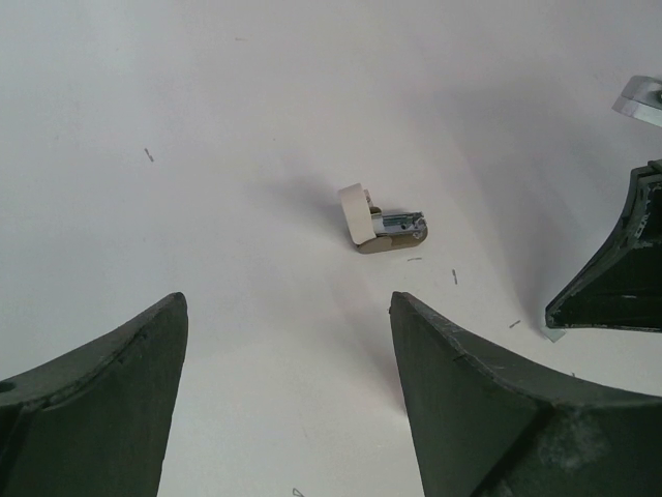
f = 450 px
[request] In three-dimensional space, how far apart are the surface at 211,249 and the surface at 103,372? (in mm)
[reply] Best guess: 229 millimetres.
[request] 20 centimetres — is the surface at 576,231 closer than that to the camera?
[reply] nope
